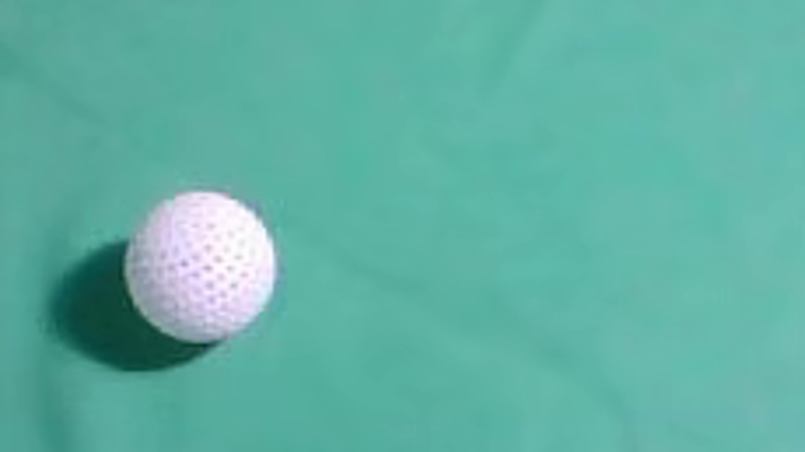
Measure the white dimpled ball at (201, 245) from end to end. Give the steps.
Actual size ~ 3.9 cm
Edge pixels: (201, 194), (201, 341)
Size in pixels = 341 - 194 = 147 px
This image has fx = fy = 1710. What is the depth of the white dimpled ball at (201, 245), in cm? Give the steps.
Depth = focal length * actual size / size in pixels = 1710 * 3.9 / 147 = 45.4 cm
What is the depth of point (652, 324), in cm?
48.7
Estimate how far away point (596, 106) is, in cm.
51.4
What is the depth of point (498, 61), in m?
0.52
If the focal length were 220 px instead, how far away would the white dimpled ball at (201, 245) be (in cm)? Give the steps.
Depth = focal length * actual size / size in pixels = 220 * 3.9 / 147 = 5.8 cm
